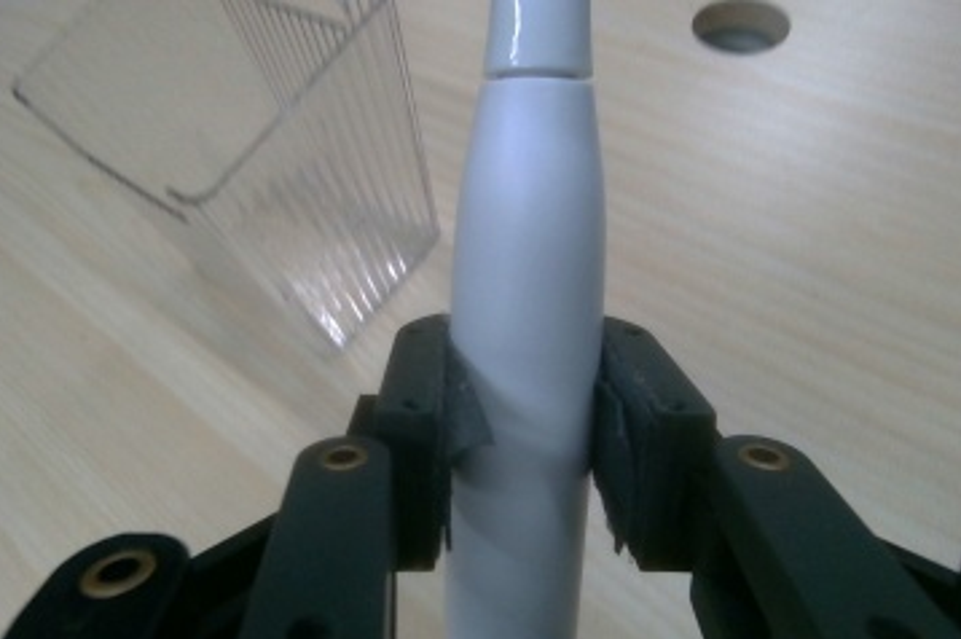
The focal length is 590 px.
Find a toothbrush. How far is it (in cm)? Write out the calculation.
Location: (524, 328)
Edges: (451, 320), (599, 323)
Span in the image = √((599 - 451)² + (323 - 320)²) = 148 px
Real span ≈ 2.2 cm
Distance from the camera = focal length · real span / span in the image = 590 · 2.2 / 148 = 8.8 cm
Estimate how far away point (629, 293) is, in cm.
24.0
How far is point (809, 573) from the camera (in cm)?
5.1
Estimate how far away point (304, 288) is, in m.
0.205
